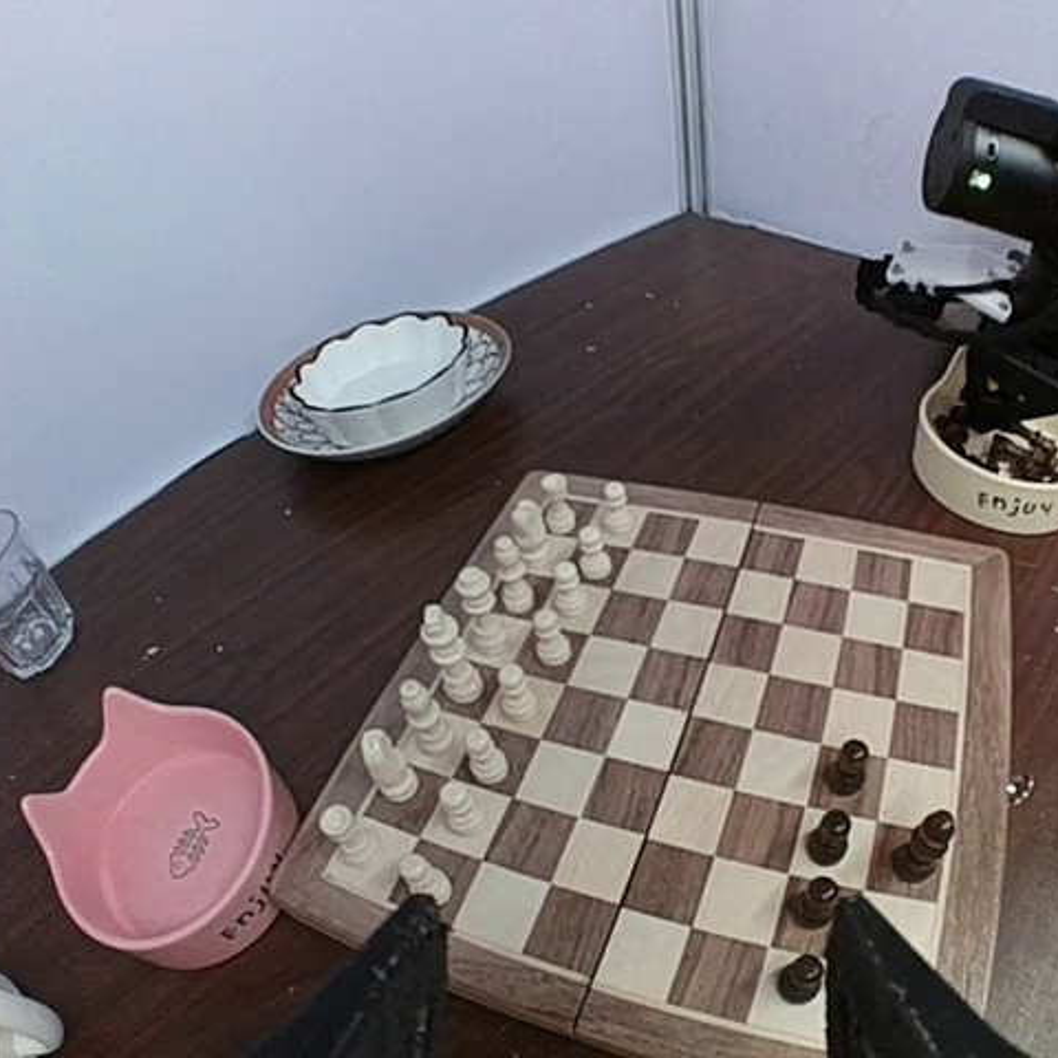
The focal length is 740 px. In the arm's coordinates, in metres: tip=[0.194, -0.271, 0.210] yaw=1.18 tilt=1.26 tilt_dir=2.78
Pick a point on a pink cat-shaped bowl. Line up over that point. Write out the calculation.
Pink cat-shaped bowl: at (173, 825)
Spot straight below the gripper: below the image
Gap right in the image ≈ -0.244 m
Gap up in the image ≈ 0.098 m
Image right, in the arm's axes = (cos(yaw), sin(yaw)) = (cos(1.18), sin(1.18)) = (0.381, 0.925)
Image up, in the arm's axes = (-sin(yaw), cos(yaw)) = (-0.925, 0.381)
Move = gap right · image right + gap up · image up = -0.244 · (0.381, 0.925) + 0.098 · (-0.925, 0.381) = (-0.184, -0.188) m
Target = tip + move = (0.194, -0.271) + (-0.184, -0.188) = (0.010, -0.459) m
Distance to move = √((-0.184)² + (-0.188)²) = 0.263 m
Lined up to begin with (within 0.02 m)? 0.263 ≥ 0.02, so no
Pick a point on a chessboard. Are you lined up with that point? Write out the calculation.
Chessboard: at (754, 638)
Spot straight below the gripper: below the image
Gap right in the image ≈ 0.042 m
Gap up in the image ≈ 0.197 m
Image right, in the arm's axes = (cos(yaw), sin(yaw)) = (cos(1.18), sin(1.18)) = (0.381, 0.925)
Image up, in the arm's axes = (-sin(yaw), cos(yaw)) = (-0.925, 0.381)
Move = gap right · image right + gap up · image up = 0.042 · (0.381, 0.925) + 0.197 · (-0.925, 0.381) = (-0.166, 0.114) m
Target = tip + move = (0.194, -0.271) + (-0.166, 0.114) = (0.028, -0.157) m
Distance to move = √((-0.166)² + 0.114²) = 0.201 m
Lined up (within 0.02 m)? 0.201 ≥ 0.02, so no
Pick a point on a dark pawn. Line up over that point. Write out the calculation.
Dark pawn: at (915, 858)
Spot straight below the gripper: below the image
Gap right in the image ≈ 0.090 m
Gap up in the image ≈ 0.072 m
Image right, in the arm's axes = (cos(yaw), sin(yaw)) = (cos(1.18), sin(1.18)) = (0.381, 0.925)
Image up, in the arm's axes = (-sin(yaw), cos(yaw)) = (-0.925, 0.381)
Move = gap right · image right + gap up · image up = 0.090 · (0.381, 0.925) + 0.072 · (-0.925, 0.381) = (-0.032, 0.111) m
Target = tip + move = (0.194, -0.271) + (-0.032, 0.111) = (0.162, -0.160) m
Distance to move = √((-0.032)² + 0.111²) = 0.116 m
Lined up to begin with (within 0.02 m)? 0.116 ≥ 0.02, so no
